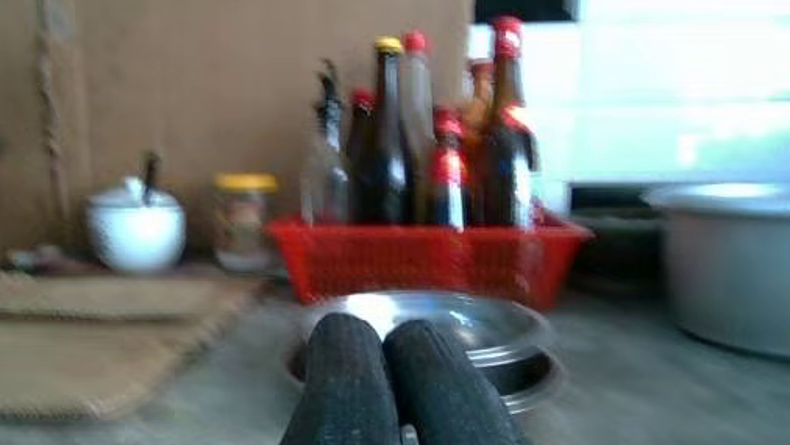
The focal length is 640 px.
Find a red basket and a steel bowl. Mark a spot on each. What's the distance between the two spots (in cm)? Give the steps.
Red basket: at (333, 259), depth ≈ 62.4 cm
Steel bowl: at (497, 330), depth ≈ 43.0 cm
Gap in the image plane ≈ 12.2 cm
Depth gap = 62.4 - 43.0 = 19.4 cm
Distance = √(gap in the image plane² + depth gap²) = √(12.2² + 19.4²) = 22.9 cm
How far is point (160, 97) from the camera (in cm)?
84.3
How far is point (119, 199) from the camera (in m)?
0.78
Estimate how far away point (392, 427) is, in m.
0.07
